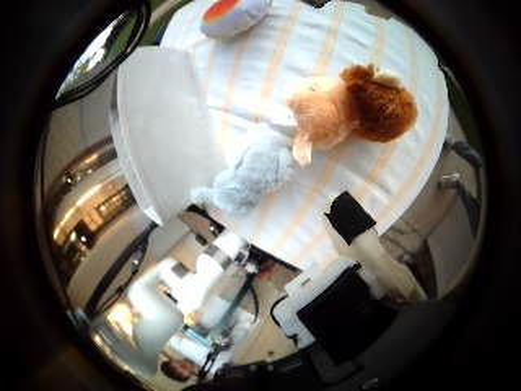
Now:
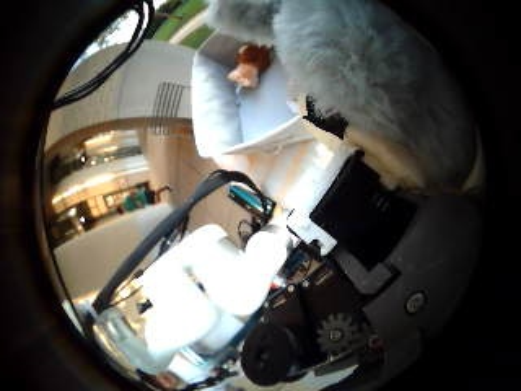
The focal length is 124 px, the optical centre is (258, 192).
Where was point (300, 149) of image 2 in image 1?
hidden
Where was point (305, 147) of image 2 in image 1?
hidden
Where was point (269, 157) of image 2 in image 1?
hidden
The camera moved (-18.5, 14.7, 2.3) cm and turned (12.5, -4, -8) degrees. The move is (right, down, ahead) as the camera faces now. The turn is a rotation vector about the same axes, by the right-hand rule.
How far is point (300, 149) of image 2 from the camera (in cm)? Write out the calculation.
Same point in image 1: hidden, so can't triangulate
Depth by eye ≈ 28.4 cm
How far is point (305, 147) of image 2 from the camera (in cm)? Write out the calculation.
Same point in image 1: hidden, so can't triangulate
Depth by eye ≈ 27.7 cm
